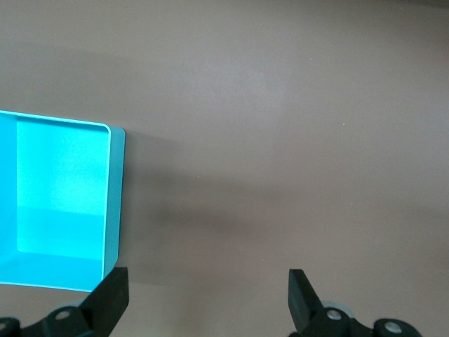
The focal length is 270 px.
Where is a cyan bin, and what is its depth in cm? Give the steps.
Position in the image: (61, 164)
Endpoints: (52, 287), (62, 118)
Apparent size = √((62 - 52)² + (287 - 118)²) = 169 px
Physical size ≈ 33.7 cm
Depth = focal length × physical size / apparent size = 270 × 33.7 / 169 = 53.8 cm
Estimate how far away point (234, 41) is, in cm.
54.6
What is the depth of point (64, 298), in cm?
62.9
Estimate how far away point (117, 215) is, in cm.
57.5
